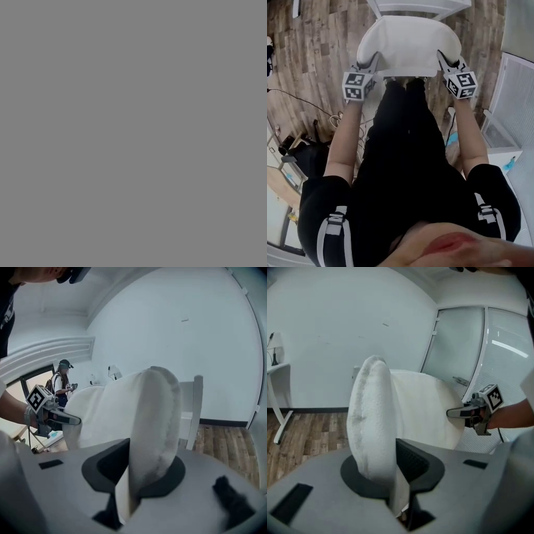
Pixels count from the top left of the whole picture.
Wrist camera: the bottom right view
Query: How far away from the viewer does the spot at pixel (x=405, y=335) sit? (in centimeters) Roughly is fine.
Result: The camera is 106 cm from the spot at pixel (x=405, y=335).
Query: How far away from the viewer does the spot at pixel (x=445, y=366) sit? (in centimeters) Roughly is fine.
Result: The camera is 121 cm from the spot at pixel (x=445, y=366).
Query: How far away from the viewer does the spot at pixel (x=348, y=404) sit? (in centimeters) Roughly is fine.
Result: The camera is 113 cm from the spot at pixel (x=348, y=404).
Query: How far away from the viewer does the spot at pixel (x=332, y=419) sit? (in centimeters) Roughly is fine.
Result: The camera is 91 cm from the spot at pixel (x=332, y=419).
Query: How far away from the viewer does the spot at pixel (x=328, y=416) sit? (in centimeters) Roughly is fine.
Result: The camera is 91 cm from the spot at pixel (x=328, y=416).
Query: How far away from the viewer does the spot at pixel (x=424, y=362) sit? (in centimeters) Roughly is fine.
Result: The camera is 151 cm from the spot at pixel (x=424, y=362).
